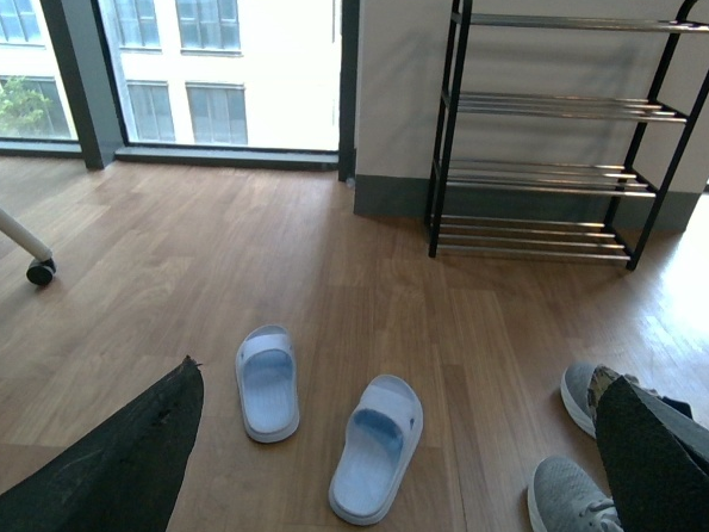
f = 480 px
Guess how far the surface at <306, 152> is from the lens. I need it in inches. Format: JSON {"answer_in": 70.4}
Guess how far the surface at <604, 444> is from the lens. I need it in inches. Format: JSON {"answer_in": 3.7}
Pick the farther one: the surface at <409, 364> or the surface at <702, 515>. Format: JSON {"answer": "surface at <409, 364>"}
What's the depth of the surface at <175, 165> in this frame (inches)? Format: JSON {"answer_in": 67.5}
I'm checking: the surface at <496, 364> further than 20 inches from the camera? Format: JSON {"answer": true}
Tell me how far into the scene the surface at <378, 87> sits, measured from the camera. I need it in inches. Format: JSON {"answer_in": 47.2}
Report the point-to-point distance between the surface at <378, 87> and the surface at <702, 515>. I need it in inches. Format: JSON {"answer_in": 48.3}
